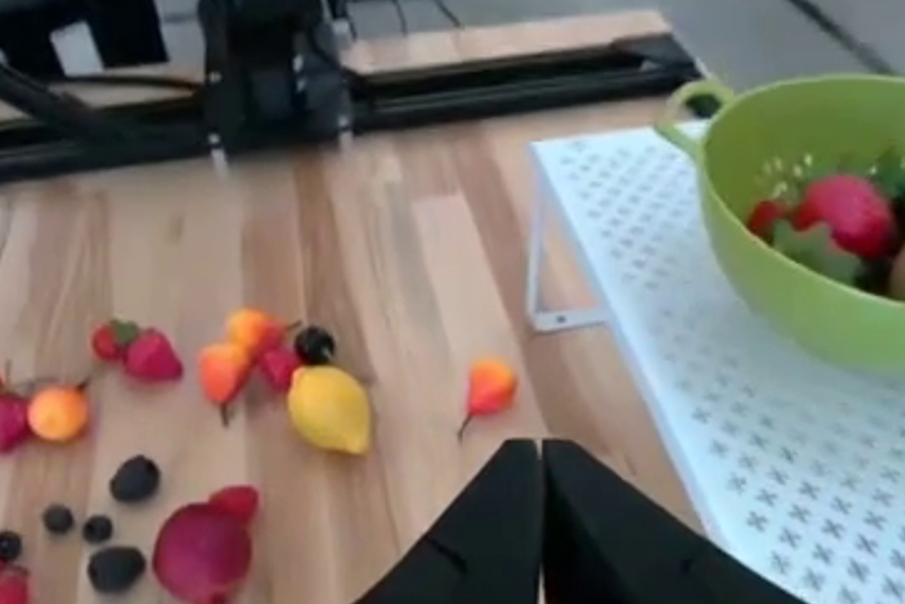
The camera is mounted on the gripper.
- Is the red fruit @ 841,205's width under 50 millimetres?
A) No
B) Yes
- B
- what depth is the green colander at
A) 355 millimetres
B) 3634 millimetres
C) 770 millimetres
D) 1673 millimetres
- A
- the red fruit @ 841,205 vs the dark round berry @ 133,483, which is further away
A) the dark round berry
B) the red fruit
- A
